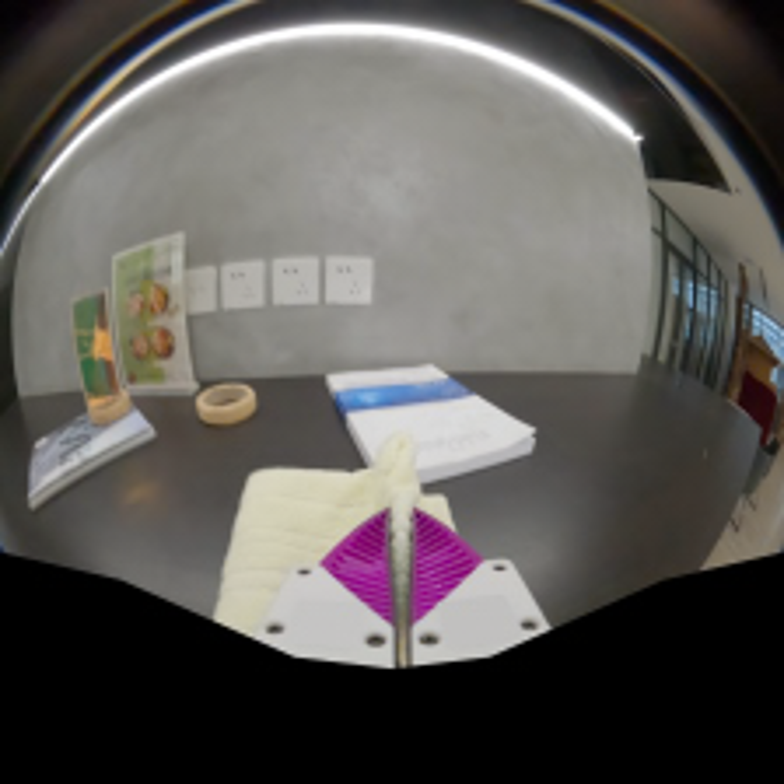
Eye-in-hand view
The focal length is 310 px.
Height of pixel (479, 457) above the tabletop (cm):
1.6
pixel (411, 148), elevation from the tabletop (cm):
47.7
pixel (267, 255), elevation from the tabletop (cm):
24.2
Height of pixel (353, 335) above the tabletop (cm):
8.3
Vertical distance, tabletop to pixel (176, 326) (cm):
13.3
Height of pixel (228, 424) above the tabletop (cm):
0.0
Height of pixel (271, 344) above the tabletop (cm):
7.1
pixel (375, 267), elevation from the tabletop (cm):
21.3
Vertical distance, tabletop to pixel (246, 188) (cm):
38.7
